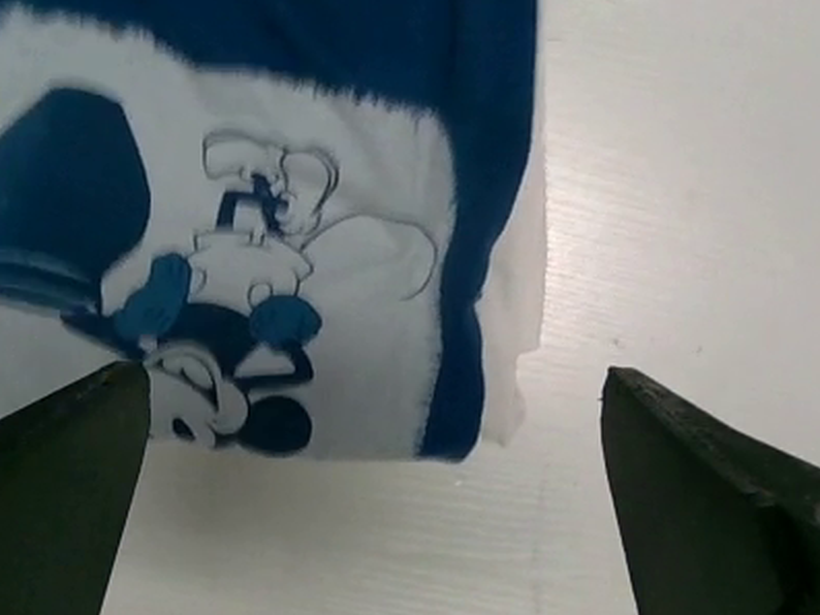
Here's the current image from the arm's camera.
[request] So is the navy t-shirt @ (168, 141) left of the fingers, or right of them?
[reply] left
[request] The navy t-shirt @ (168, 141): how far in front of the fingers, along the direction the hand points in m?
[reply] 0.130
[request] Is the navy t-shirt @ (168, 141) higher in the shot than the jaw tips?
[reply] yes
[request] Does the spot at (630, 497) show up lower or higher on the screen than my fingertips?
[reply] lower
